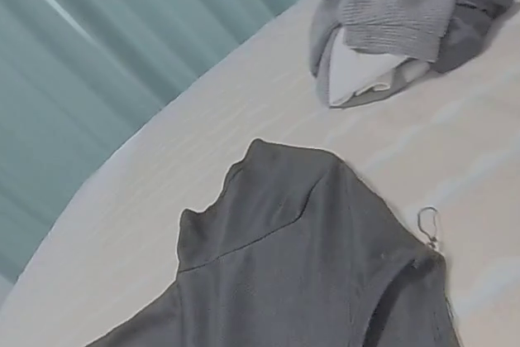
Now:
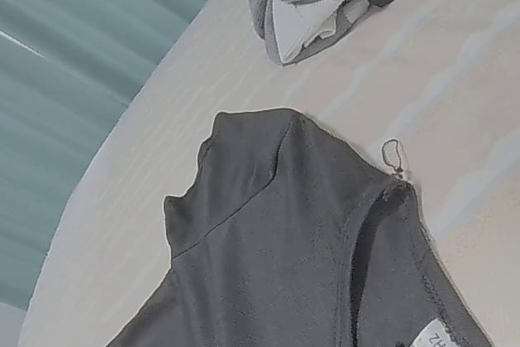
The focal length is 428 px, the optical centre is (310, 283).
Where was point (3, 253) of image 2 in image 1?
[7, 218]
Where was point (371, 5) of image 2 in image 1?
[431, 69]
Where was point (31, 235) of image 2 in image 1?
[35, 210]
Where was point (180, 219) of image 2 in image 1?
[194, 234]
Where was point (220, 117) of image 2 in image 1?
[256, 143]
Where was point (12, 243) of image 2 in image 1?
[15, 213]
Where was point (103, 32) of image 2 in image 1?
[153, 31]
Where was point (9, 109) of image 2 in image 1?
[44, 83]
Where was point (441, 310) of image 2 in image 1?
out of view
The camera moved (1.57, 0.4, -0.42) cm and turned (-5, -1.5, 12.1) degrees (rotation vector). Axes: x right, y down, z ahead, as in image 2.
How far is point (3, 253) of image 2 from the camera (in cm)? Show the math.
In image 1: (7, 218)
Lens distortion: too large to triangulate
Depth ≈ 207.0 cm
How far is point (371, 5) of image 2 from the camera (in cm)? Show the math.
In image 1: (431, 69)
Lens distortion: too large to triangulate
Depth ≈ 32.8 cm
